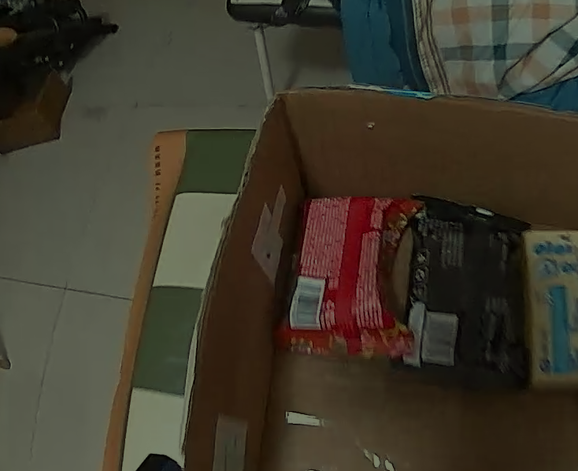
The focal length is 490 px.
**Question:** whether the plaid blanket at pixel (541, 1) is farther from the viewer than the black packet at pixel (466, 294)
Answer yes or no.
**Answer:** yes

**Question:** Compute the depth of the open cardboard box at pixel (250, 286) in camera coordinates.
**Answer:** It's about 248 millimetres away.

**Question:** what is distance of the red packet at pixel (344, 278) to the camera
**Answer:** Roughly 269 millimetres from the viewpoint.

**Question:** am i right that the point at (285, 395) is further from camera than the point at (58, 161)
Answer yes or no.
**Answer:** no

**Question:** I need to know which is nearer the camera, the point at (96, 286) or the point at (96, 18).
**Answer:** The point at (96, 286) is closer.

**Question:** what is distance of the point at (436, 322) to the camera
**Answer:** 265 millimetres or so.

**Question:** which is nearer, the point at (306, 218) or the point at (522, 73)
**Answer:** Pretty sure it's the point at (306, 218).

